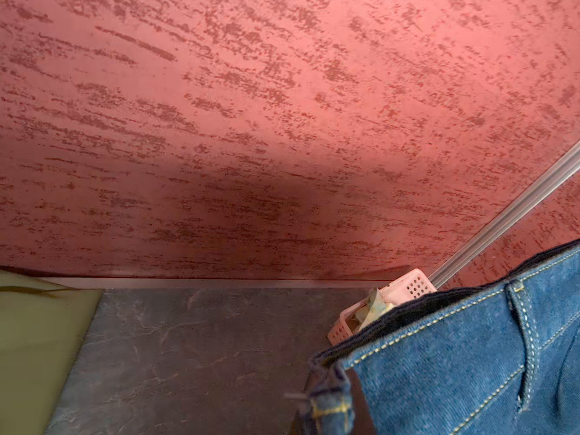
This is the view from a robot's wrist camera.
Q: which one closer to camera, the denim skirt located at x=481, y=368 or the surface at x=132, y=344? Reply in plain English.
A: In this photo, of the denim skirt located at x=481, y=368 and the surface at x=132, y=344, the one closer to the camera is the denim skirt located at x=481, y=368.
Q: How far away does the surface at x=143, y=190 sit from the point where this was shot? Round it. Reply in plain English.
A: Measured from the camera, the surface at x=143, y=190 is 44 cm away.
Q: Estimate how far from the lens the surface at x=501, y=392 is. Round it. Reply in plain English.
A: Along the camera's viewing axis, the surface at x=501, y=392 is 13 cm out.
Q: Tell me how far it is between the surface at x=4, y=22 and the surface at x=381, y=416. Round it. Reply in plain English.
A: The vector from the surface at x=4, y=22 to the surface at x=381, y=416 has a length of 40 cm.
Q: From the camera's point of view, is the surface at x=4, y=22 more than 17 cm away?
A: yes
